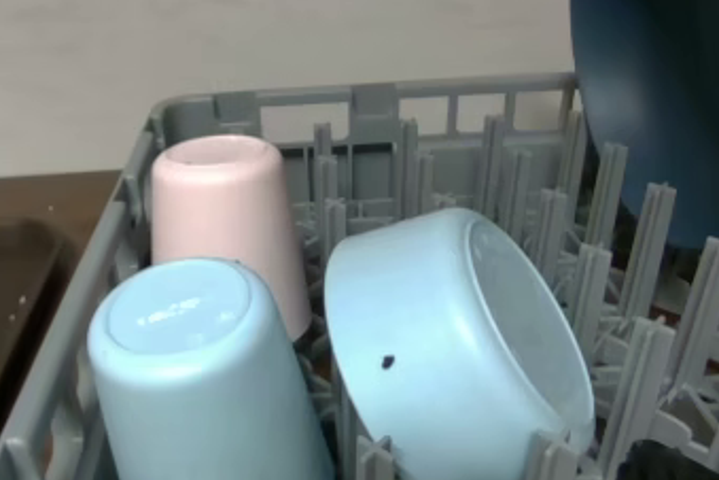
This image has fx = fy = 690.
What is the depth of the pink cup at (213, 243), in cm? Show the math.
Physical size ≈ 6.1 cm
Edge pixels: (154, 253), (294, 231)
Apparent size = sqrt((294 - 154)^2 + (253 - 231)^2) = 142 px
Distance from the camera = focal length * physical size / apparent size = 690 * 6.1 / 142 = 29.6 cm
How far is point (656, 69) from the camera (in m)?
0.381
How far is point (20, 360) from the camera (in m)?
0.394
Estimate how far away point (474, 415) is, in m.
0.212
